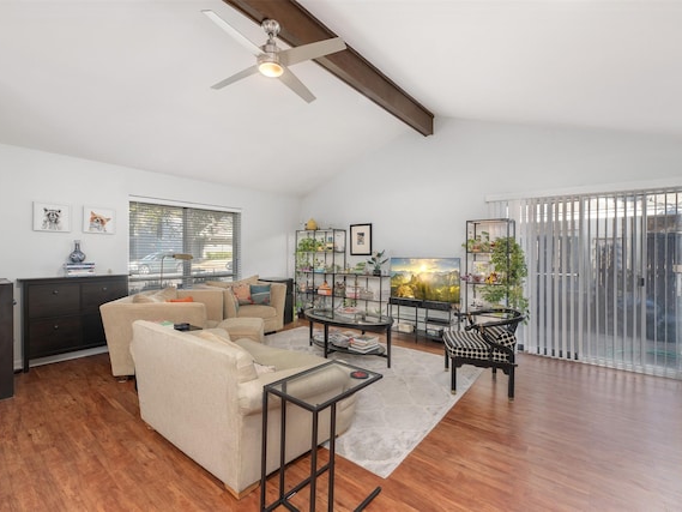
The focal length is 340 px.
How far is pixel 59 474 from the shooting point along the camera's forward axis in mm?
1944

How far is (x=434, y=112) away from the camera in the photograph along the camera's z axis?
205 inches

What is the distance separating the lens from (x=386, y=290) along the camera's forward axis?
238 inches

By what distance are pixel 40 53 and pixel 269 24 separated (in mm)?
1948

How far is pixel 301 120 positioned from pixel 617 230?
4.13 meters

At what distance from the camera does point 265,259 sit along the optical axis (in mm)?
6639

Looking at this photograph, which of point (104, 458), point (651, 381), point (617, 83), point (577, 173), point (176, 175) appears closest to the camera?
point (104, 458)

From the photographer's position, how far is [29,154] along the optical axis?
378cm

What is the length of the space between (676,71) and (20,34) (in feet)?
15.6

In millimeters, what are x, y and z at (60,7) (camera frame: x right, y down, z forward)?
(-2034, -1795, 2343)

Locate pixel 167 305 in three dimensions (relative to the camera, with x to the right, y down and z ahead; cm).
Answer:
(-179, 50, 337)

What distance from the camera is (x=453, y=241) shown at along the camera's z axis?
5.34m

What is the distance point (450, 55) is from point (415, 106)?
1.93 m

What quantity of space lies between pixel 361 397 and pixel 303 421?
1120 millimetres

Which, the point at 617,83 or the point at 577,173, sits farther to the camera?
the point at 577,173

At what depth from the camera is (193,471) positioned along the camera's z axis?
202cm

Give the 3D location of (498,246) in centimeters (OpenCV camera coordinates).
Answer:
(210, -13, 462)

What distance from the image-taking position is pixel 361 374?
1.98 meters

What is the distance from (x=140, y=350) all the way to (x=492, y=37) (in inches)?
136

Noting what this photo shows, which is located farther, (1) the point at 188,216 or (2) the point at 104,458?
(1) the point at 188,216

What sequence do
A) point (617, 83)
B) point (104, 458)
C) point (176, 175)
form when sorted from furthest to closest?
point (176, 175) → point (617, 83) → point (104, 458)

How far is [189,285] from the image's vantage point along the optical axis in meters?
5.47

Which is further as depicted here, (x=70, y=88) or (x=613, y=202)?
(x=613, y=202)
